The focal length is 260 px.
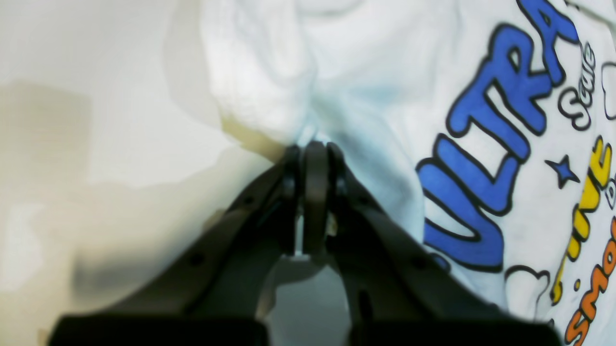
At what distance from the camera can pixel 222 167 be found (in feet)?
0.38

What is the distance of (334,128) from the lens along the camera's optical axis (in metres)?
0.13

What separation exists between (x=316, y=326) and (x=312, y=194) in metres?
0.08

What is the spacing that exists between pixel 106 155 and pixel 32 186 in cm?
2.5

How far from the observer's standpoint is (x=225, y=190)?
0.12 metres

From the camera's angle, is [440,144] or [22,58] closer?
[22,58]

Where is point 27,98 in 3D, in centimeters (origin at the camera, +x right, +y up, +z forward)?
(-10.0, 2.7, 9.0)

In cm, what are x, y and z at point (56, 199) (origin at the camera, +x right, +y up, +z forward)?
(-9.5, -0.9, 9.5)

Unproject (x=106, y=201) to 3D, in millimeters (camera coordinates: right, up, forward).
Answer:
(-80, -10, 101)

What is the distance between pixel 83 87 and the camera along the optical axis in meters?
0.10

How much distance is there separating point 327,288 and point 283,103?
0.309ft

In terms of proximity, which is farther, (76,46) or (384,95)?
(384,95)

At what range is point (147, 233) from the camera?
0.11 meters

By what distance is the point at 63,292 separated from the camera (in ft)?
0.32

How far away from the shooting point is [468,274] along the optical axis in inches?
6.16

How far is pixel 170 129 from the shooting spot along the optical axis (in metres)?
0.11

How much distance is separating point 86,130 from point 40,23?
0.127 feet

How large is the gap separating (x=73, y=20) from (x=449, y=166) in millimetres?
183

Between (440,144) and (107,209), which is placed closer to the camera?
(107,209)

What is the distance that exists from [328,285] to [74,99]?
0.13m

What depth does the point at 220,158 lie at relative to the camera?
0.378 ft
